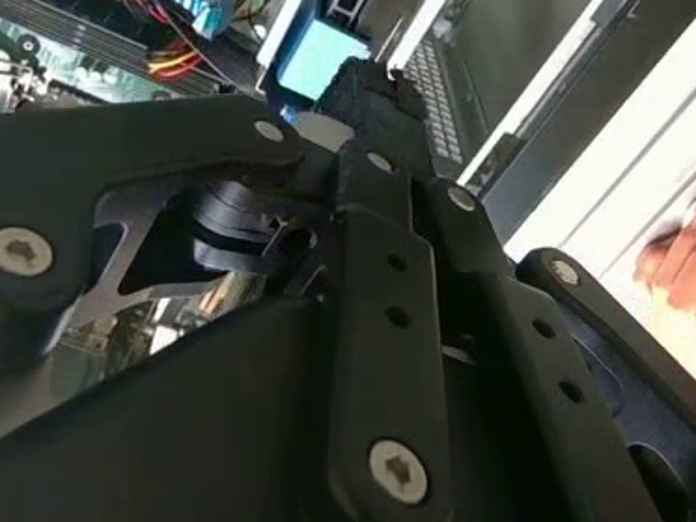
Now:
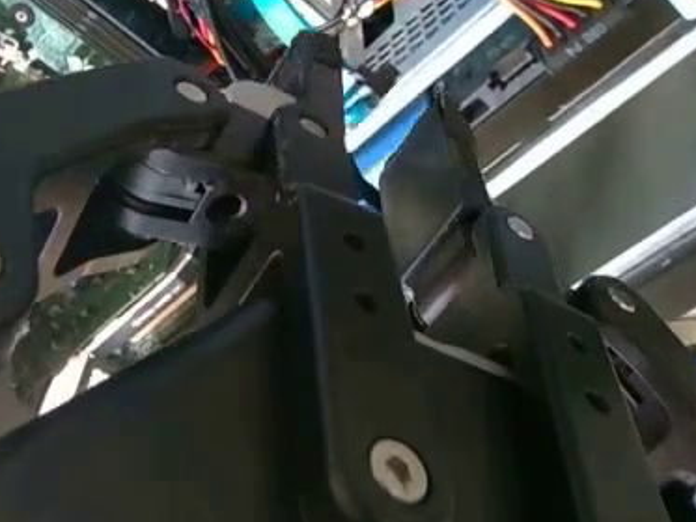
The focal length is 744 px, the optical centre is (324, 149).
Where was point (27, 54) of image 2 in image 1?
[42, 77]
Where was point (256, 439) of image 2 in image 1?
on the gripper
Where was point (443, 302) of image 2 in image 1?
hidden
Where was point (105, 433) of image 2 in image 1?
on the gripper
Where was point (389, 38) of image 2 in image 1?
out of view
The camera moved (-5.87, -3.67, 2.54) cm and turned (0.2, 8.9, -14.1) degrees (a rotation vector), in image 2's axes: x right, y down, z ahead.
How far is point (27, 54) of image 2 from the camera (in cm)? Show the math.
Same point in image 1: (42, 77)
Lens distortion: small
With the camera's turn undone = (42, 77) rotated by (-0.2, -8.9, 14.1) degrees = (-70, -12)
Disparity in x = -70 − 27 = -97 px
Pixels from centre = -70 − 324 = -394 px
Depth = (focal length × move right − pixels from centre × move ahead) ÷ disparity = (744 × (-5.87) − (-394) × 2.54) ÷ (-97) = (-4367.28 − (-1000.76)) ÷ (-97) = -3366.52 ÷ (-97) = 34.7 cm
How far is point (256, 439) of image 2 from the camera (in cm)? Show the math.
Same point in image 1: it moves with the camera, so can't triangulate
Depth ≈ 6.8 cm
